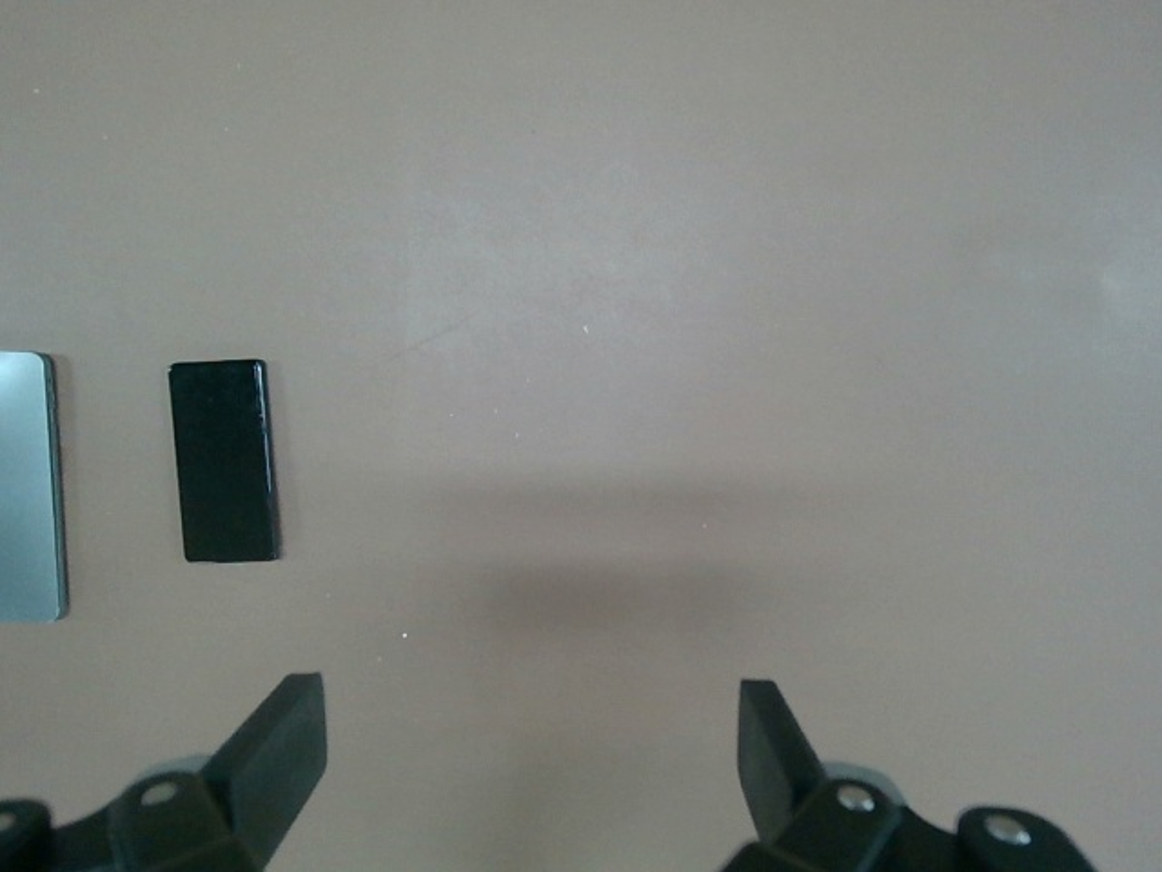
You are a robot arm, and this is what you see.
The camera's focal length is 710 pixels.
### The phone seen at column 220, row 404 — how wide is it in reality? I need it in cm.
About 7.6 centimetres.

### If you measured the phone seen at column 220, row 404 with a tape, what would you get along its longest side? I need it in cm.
About 15.6 centimetres.

